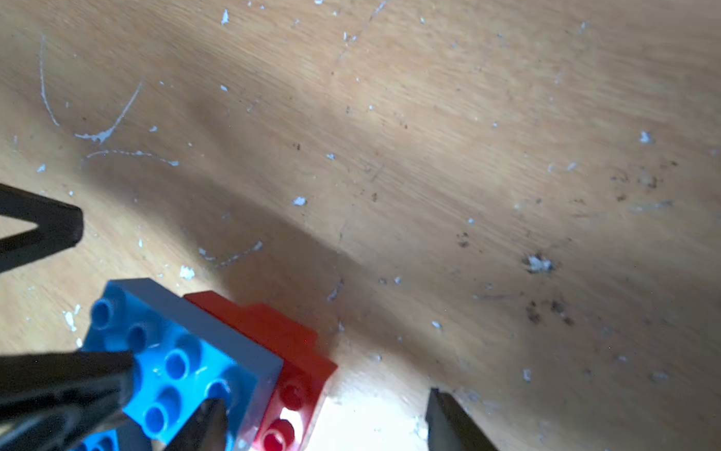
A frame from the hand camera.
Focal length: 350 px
Work out which of pixel x=465, y=244 and pixel x=52, y=416 is closer to the camera. Use a full sentence. Between pixel x=465, y=244 and pixel x=52, y=416, the one closer to the camera is pixel x=52, y=416.
Please determine whether pixel x=383, y=148 is closer to the camera than pixel x=113, y=195. Yes
How far into the scene is pixel x=403, y=46, counting from the camera in inches? Use a full sentence. The camera is separated from pixel x=403, y=46 by 6 in.
Determine whether pixel x=570, y=425 is located at a distance greater than 10 in from the camera. No
